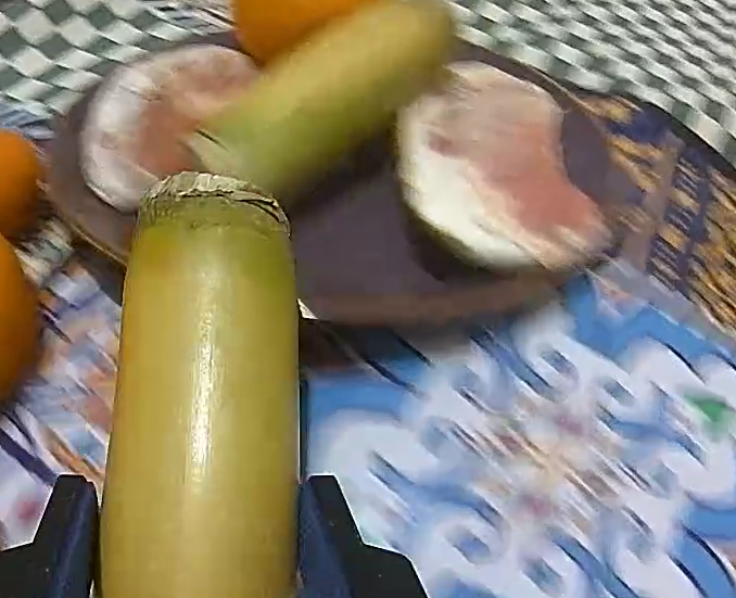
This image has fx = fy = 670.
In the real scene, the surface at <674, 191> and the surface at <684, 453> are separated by 4 in, point to point.
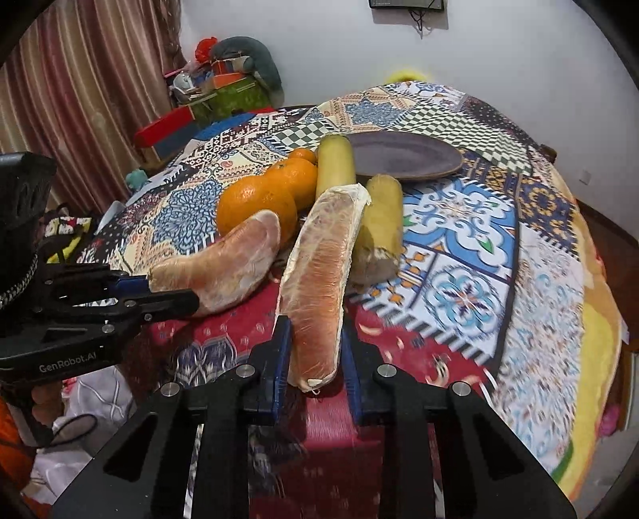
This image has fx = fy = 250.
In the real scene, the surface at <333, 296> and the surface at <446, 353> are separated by 3 in, point to point.
